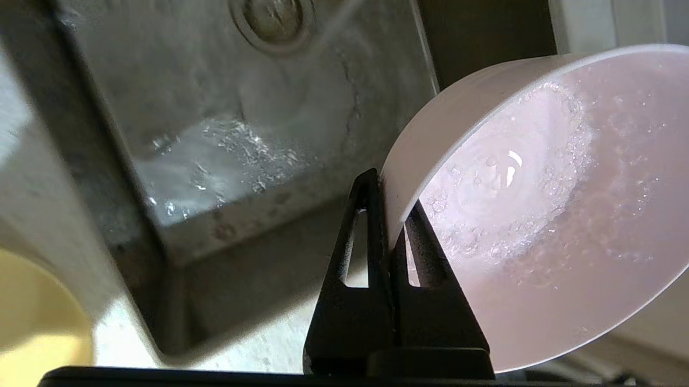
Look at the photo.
1. How far is the yellow bowl at (x=32, y=317) from me, looking through this camera? Round it. Don't use digits.
nineteen centimetres
2. Tell me how far it is between the sink at (x=215, y=134) and the yellow bowl at (x=32, y=317). Round it. Don't use digits.
thirty centimetres
3. Looking at this photo, what's the depth of the surface at (x=121, y=85)? Round it. Don't use digits.
forty centimetres
4. Tell me which of the surface at (x=266, y=170) and the surface at (x=27, y=256) sits nearer to the lens.
the surface at (x=27, y=256)
5. Hey, which is nearer the camera, the sink at (x=215, y=134) or the surface at (x=117, y=298)?
the surface at (x=117, y=298)
